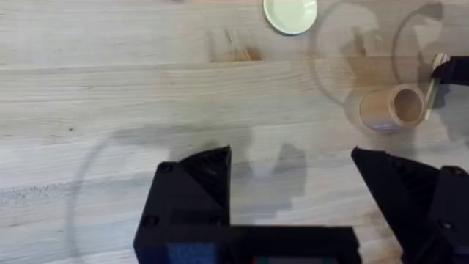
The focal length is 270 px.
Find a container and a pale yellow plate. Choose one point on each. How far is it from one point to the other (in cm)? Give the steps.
Container: at (392, 108), depth ~ 34.6 cm
Pale yellow plate: at (290, 13), depth ~ 37.9 cm
Offset in the image plane ~ 18.6 cm
Depth offset = 37.9 - 34.6 = 3.3 cm
Distance = sqrt(offset in the image plane**2 + depth offset**2) = sqrt(18.6**2 + 3.3**2) = 18.9 cm
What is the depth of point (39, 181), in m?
0.314
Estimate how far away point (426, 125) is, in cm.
42.1
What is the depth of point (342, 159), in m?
0.392
